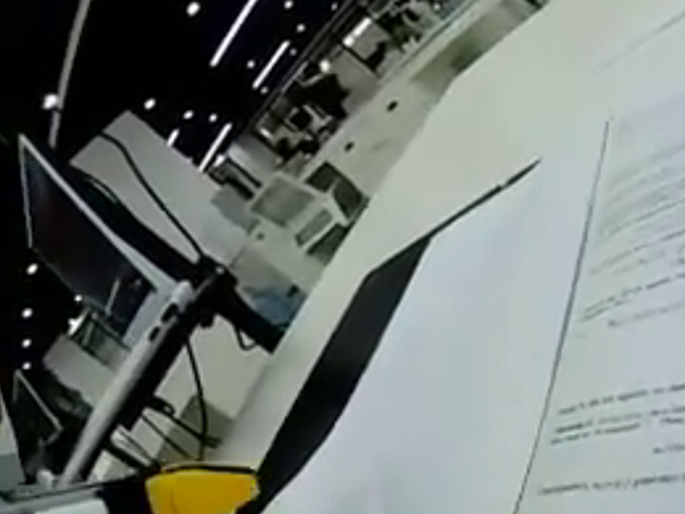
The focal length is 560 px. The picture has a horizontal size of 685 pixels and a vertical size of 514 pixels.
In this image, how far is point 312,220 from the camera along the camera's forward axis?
3415 millimetres

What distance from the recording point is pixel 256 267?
423.0cm

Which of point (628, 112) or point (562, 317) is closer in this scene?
point (562, 317)

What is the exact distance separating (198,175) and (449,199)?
179.69 inches

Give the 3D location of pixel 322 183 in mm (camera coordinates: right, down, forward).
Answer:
(-124, -454, 3403)

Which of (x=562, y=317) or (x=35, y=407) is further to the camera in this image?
(x=35, y=407)

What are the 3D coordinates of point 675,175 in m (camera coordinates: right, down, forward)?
(0.139, -0.040, 0.205)

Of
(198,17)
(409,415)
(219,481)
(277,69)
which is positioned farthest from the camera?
(277,69)

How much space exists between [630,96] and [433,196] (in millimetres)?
257

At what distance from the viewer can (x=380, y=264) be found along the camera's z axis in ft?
1.728

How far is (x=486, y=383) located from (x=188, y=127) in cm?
560.0

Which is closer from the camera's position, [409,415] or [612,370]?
[612,370]

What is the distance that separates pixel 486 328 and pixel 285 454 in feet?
0.640

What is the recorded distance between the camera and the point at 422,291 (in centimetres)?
37.7

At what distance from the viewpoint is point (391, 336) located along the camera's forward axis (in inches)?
14.36

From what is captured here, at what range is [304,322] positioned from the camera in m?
0.632

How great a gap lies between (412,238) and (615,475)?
1.259 ft

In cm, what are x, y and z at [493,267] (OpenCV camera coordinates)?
(8.4, 0.5, 30.2)

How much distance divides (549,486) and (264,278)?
4156 millimetres

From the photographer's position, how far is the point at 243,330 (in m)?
0.732

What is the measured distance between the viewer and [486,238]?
1.124ft

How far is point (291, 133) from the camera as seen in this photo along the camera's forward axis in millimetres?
5309

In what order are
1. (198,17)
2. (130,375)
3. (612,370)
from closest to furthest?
(612,370) → (130,375) → (198,17)
